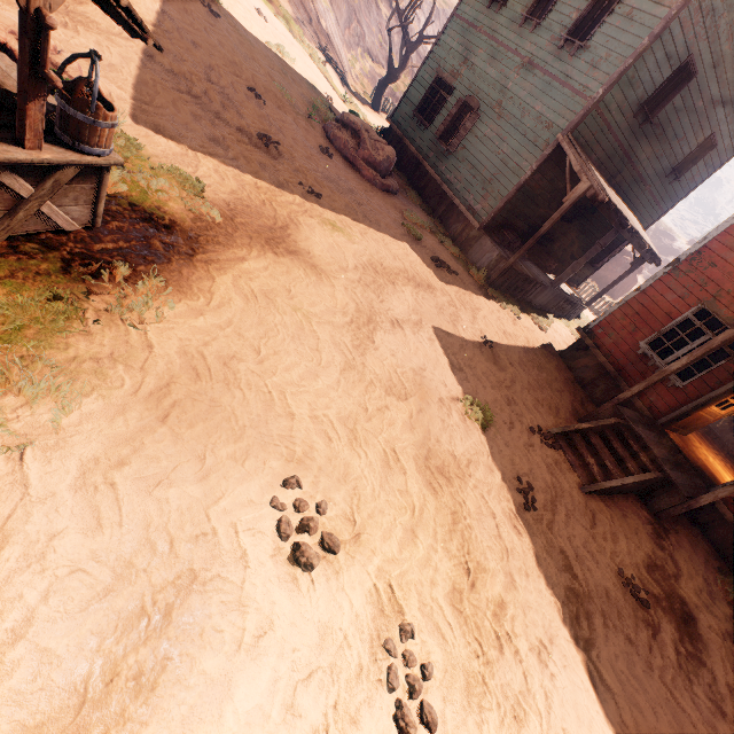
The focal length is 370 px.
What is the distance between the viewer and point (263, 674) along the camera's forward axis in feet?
7.38

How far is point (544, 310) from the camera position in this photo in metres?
13.8

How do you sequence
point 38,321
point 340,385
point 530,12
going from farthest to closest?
point 530,12 → point 340,385 → point 38,321

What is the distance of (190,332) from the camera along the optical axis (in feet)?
11.9

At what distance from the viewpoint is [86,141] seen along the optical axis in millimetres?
3148

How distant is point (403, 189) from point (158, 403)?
513 inches

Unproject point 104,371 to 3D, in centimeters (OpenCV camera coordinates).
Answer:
(-206, 3, 289)

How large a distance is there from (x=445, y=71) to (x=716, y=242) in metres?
11.0

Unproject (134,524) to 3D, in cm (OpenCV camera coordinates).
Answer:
(-150, 102, 236)

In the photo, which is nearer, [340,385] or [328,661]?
[328,661]

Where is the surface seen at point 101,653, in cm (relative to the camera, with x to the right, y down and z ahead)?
(-140, 151, 193)

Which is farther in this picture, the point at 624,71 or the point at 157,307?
the point at 624,71

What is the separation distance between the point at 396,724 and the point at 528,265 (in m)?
13.0

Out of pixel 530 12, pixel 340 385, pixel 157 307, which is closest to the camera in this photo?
pixel 157 307

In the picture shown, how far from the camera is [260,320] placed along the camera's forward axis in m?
4.32

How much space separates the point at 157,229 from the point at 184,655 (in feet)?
14.1

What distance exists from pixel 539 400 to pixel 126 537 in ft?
24.9

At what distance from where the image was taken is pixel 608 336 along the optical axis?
10.0 meters

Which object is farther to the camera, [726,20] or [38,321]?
[726,20]

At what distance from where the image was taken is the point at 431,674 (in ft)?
9.32

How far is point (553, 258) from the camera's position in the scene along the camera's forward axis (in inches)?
577

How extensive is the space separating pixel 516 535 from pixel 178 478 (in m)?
3.98

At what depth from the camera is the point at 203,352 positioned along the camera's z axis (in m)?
3.51
